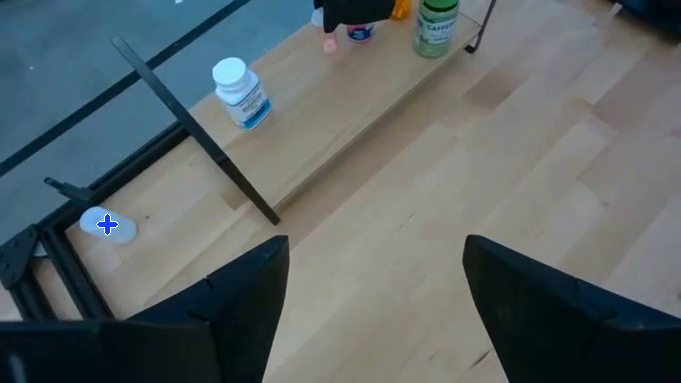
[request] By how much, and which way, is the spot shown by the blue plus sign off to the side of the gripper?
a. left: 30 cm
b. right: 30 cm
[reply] a.
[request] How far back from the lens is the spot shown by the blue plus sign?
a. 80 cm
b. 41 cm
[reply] b.
